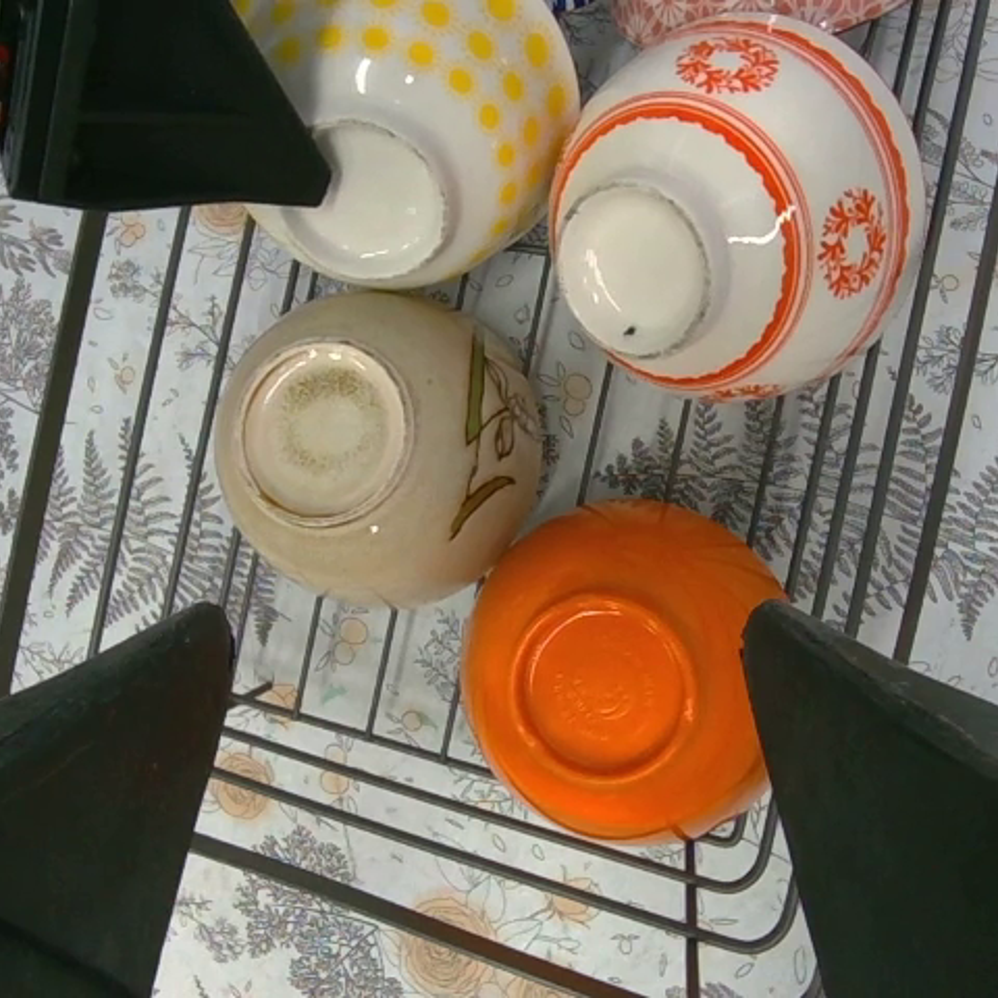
Would a straight-line move of 20 cm from the gripper's fingertips be enough to reach the beige bowl at (375, 431)? True or false?
True.
Considering only the image's vertical axis, to reach the dish rack at (724, 868), which way does the beige bowl at (375, 431) need to move?
Down.
On the image's horizontal axis, does the dish rack at (724, 868) fall left or right of the beige bowl at (375, 431)?
Right.
From the camera's view, is my hand to the left of the orange bowl at (608, 705)? True or false?
True.
